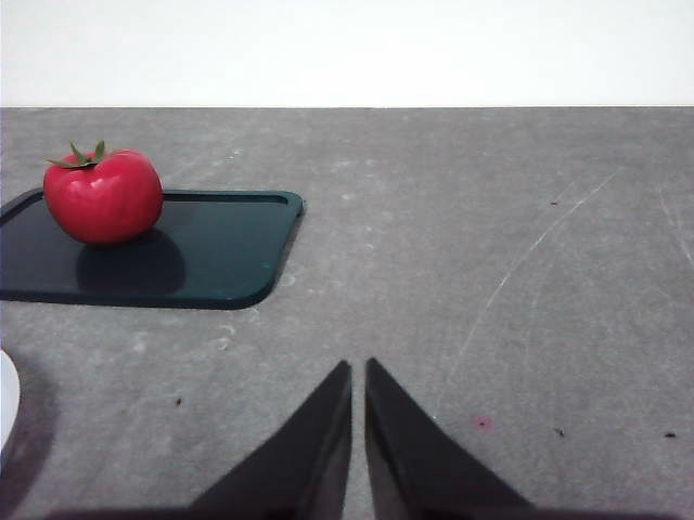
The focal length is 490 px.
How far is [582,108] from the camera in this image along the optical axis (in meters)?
0.656

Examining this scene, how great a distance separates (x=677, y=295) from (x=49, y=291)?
421 mm

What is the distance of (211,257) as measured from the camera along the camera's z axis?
1.219ft

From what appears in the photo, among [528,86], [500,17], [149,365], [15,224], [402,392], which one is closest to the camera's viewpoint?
[402,392]

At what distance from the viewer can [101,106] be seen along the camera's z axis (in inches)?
28.56

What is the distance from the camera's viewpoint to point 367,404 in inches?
4.15

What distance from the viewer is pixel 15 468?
0.231 meters

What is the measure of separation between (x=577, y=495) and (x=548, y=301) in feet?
0.448

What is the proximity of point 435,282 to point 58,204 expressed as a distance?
0.278 meters

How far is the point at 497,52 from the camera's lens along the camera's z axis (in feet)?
2.086

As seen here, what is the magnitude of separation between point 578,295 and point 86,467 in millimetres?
302

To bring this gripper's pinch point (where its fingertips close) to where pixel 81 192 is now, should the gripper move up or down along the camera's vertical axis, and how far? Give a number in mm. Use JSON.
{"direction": "up", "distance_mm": 77}

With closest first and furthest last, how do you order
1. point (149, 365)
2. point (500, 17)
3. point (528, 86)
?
1. point (149, 365)
2. point (500, 17)
3. point (528, 86)

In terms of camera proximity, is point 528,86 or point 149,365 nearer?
point 149,365

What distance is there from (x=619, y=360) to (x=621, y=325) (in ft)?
0.108

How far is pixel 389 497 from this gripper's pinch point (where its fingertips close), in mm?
37

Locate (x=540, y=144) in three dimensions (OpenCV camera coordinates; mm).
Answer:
(209, -129, 555)

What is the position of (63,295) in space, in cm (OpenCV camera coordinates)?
(-19.8, 2.5, 33.4)

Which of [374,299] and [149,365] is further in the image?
[374,299]

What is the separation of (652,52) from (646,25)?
36mm

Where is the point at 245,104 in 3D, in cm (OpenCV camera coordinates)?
(-15.8, -22.1, 70.3)

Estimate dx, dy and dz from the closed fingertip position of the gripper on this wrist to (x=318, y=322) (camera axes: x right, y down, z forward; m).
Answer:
(-0.025, 0.011, 0.190)

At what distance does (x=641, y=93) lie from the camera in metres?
0.648

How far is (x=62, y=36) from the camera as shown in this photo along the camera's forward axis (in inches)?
26.62

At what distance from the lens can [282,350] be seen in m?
0.293

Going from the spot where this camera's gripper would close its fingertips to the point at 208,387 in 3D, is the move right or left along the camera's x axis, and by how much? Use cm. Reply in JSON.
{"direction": "left", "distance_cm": 8.2}

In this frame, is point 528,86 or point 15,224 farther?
point 528,86
